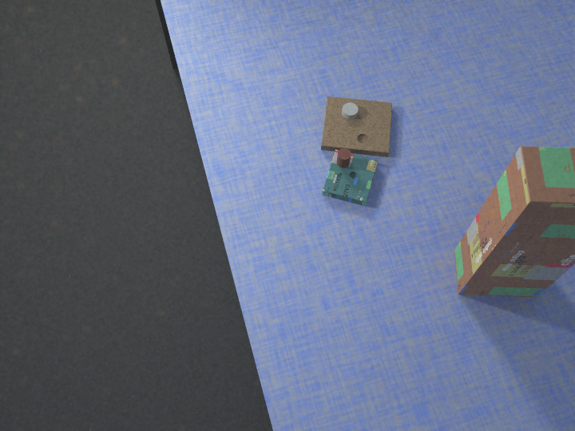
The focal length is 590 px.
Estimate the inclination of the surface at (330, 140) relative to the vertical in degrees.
90

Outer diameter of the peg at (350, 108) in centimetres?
2

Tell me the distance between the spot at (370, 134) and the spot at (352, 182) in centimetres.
8

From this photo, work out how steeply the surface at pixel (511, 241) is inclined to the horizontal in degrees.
90

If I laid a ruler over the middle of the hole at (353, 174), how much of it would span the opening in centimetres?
1

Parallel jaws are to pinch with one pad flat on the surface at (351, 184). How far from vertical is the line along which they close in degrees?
0

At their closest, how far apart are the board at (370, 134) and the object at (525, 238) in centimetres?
15

